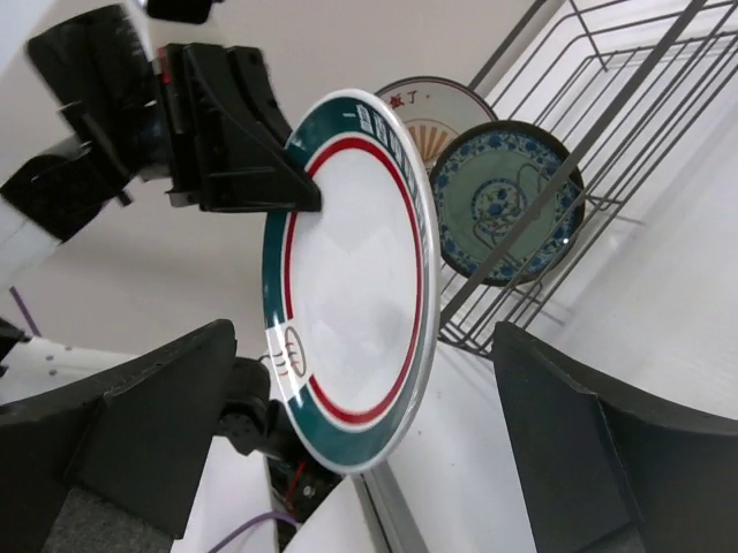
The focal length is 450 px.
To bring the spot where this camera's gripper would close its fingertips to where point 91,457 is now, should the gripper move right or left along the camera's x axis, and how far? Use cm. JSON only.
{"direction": "left", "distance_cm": 4.3}

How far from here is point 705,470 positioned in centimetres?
5.2

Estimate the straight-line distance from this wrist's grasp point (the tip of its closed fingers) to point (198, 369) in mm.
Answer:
51

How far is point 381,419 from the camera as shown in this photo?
0.19 metres

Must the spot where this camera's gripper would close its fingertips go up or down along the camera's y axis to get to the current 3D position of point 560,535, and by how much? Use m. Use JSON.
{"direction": "down", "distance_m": 0.036}

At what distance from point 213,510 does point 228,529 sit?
0.07m

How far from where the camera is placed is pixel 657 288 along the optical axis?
0.34 m

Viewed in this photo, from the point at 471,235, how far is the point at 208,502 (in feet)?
1.90

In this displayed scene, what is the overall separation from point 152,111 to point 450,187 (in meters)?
0.25

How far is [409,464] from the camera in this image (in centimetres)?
42.6

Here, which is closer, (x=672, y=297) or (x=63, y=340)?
(x=672, y=297)

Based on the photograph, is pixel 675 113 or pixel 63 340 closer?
pixel 675 113

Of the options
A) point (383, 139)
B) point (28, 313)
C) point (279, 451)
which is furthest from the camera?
point (28, 313)

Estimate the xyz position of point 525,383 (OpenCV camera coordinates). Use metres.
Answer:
(0.037, 0.028, 0.116)

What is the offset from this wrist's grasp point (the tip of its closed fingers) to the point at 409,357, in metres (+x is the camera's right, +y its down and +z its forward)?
(0.018, 0.014, 0.029)

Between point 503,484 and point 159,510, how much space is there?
30.2 centimetres

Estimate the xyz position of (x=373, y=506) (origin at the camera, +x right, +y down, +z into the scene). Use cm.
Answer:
(-0.6, 22.5, 43.4)

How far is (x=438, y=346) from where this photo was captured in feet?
1.62

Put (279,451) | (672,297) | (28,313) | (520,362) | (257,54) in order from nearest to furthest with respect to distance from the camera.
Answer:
1. (520,362)
2. (257,54)
3. (672,297)
4. (279,451)
5. (28,313)

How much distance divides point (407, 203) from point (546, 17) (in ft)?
2.51

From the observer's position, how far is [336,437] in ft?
0.73

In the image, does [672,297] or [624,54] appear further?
[624,54]

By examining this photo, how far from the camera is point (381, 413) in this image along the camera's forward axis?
0.637 feet

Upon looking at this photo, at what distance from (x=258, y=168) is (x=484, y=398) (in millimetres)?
276

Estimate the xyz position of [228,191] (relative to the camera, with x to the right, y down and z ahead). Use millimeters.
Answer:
(-96, -52, 287)

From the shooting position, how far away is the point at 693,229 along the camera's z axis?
0.34m

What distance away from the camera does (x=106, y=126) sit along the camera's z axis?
1.042 ft
